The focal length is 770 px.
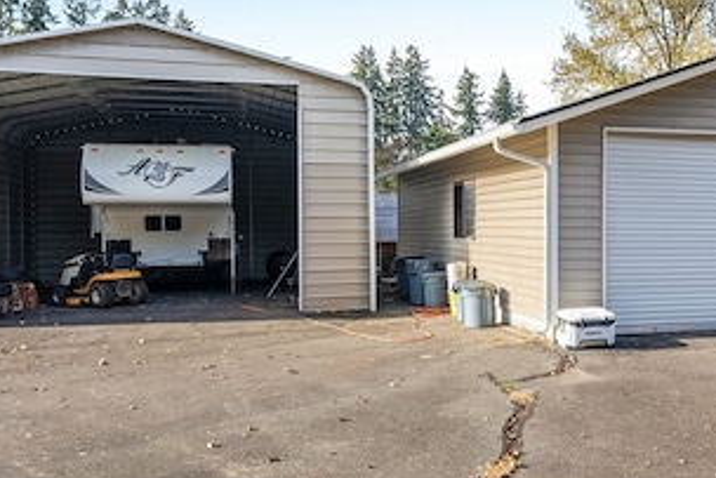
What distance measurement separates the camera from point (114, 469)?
5277 mm

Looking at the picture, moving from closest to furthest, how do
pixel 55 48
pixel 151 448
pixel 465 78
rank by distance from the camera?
1. pixel 151 448
2. pixel 55 48
3. pixel 465 78

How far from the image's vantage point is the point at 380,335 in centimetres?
1060

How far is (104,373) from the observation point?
8599 mm

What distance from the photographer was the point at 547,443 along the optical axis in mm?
5396

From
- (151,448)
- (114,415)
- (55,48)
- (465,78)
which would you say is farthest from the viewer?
(465,78)

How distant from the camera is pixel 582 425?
584 cm

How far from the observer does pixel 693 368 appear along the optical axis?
7.78 m

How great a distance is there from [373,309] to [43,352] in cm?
506

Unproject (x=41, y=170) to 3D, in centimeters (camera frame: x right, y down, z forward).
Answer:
(-791, -174, 2096)

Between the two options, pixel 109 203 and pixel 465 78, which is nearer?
pixel 109 203

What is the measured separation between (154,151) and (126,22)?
374 centimetres

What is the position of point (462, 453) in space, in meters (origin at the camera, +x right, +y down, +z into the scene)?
(0.74, 1.49, 5.27)

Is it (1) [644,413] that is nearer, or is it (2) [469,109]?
(1) [644,413]

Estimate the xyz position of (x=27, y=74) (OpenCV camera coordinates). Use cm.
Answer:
(-489, -249, 1242)

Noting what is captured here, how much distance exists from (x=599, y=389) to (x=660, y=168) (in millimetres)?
4429

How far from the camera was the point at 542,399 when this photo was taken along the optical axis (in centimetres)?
673

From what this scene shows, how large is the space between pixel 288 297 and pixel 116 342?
5.23m

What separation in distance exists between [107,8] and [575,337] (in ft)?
161

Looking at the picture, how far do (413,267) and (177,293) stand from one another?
5879 mm

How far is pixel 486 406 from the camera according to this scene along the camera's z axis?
6.57 metres

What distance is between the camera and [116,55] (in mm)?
12473

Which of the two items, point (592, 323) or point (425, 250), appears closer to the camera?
point (592, 323)
